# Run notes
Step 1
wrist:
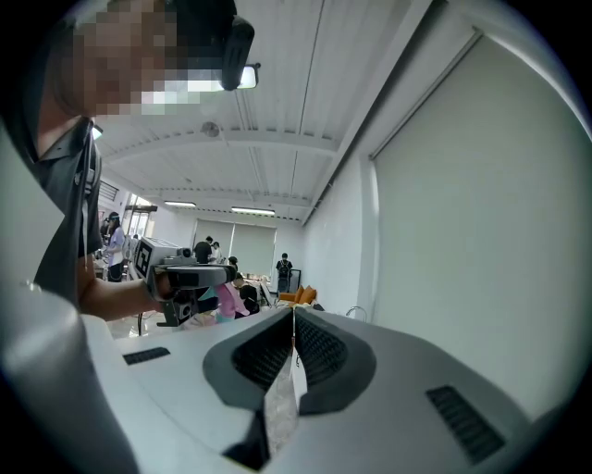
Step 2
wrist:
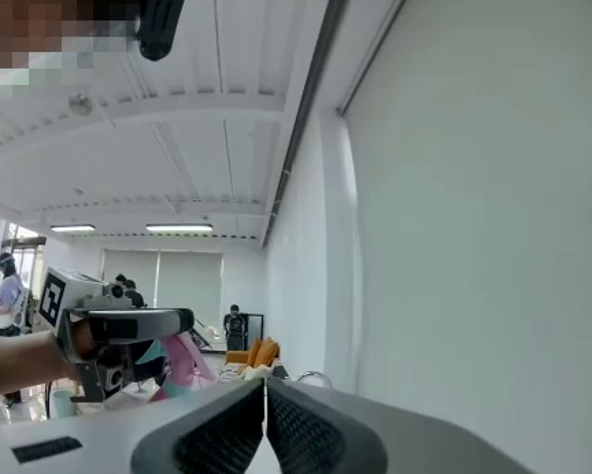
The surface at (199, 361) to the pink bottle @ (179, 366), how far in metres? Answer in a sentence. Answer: That's roughly 0.02 metres.
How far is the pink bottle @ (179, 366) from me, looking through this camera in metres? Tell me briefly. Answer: About 0.17 metres from the camera.
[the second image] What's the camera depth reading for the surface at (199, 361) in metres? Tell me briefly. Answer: Roughly 0.18 metres.
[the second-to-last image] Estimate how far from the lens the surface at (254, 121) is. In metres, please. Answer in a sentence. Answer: The surface at (254, 121) sits about 1.31 metres away.
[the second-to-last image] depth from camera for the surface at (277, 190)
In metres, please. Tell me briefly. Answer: 3.00 metres.
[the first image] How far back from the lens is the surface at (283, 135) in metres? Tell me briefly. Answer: Roughly 1.46 metres from the viewpoint.
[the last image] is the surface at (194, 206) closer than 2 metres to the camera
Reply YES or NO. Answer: NO
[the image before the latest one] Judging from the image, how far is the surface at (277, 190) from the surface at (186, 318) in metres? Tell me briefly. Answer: Just about 3.07 metres.
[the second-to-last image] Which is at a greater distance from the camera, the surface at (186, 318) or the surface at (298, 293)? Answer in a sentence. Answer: The surface at (298, 293) is the farther one.
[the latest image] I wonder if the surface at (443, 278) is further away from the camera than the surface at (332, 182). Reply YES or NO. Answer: NO
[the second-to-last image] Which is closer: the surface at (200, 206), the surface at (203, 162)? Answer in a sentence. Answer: The surface at (203, 162) is closest.
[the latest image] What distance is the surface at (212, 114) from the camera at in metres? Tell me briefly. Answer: Roughly 1.40 metres from the viewpoint.
